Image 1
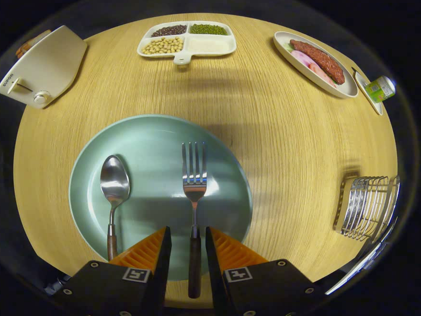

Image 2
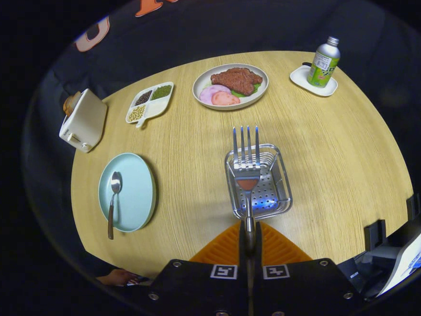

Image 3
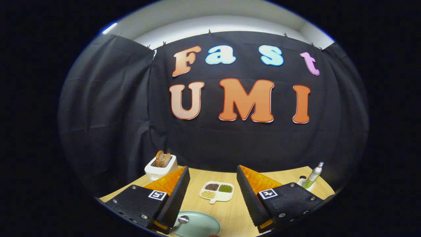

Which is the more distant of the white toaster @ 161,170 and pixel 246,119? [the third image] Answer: Pixel 246,119
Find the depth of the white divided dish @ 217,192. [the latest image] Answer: About 43.7 centimetres
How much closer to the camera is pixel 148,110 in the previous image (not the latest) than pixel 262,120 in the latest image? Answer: 21.4 centimetres
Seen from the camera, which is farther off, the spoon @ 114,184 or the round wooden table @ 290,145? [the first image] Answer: The round wooden table
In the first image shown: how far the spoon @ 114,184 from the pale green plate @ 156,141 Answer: About 7.6 centimetres
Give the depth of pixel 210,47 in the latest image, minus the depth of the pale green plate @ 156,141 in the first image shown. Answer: 50.8 centimetres
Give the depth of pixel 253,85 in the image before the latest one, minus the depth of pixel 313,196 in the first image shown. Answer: 17.2 centimetres
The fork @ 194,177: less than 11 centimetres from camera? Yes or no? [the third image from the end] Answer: No
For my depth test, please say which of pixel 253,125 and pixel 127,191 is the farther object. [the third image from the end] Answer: Pixel 253,125
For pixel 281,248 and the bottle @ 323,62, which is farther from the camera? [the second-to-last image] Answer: The bottle @ 323,62
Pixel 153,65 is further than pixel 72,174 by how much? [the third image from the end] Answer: About 6.7 centimetres
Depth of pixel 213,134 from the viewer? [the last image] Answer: About 77.3 centimetres
